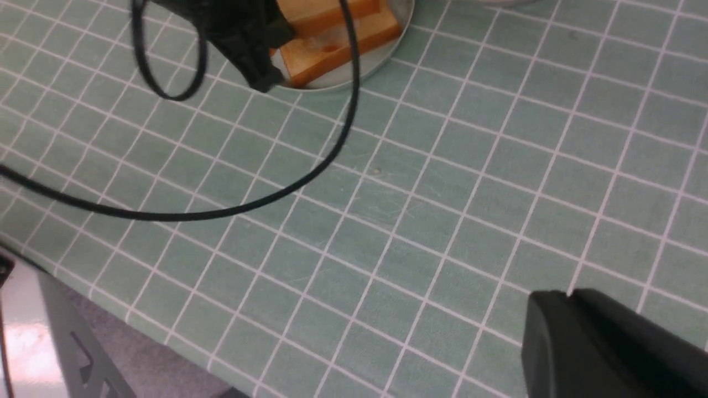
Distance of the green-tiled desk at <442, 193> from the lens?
43.6 cm.
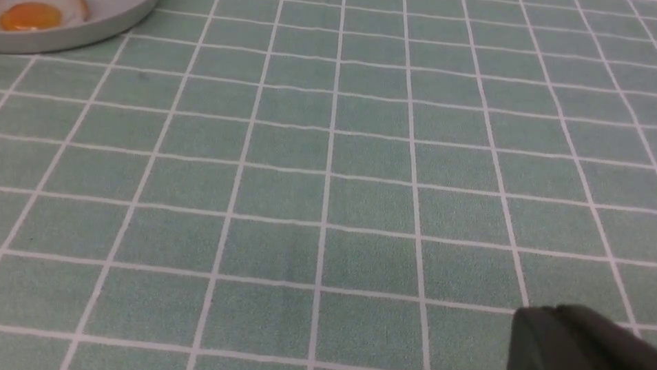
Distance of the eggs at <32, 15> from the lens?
40.9 cm.
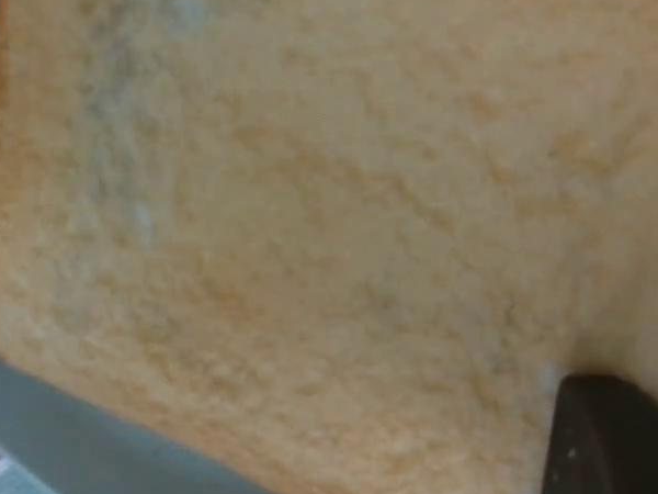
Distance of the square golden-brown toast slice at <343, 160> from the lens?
12.2 cm.
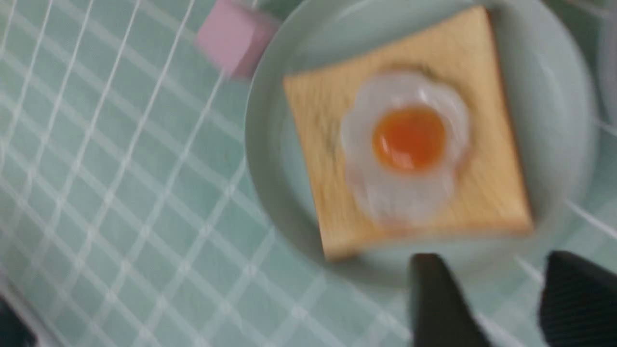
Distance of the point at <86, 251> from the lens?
39.8 cm.
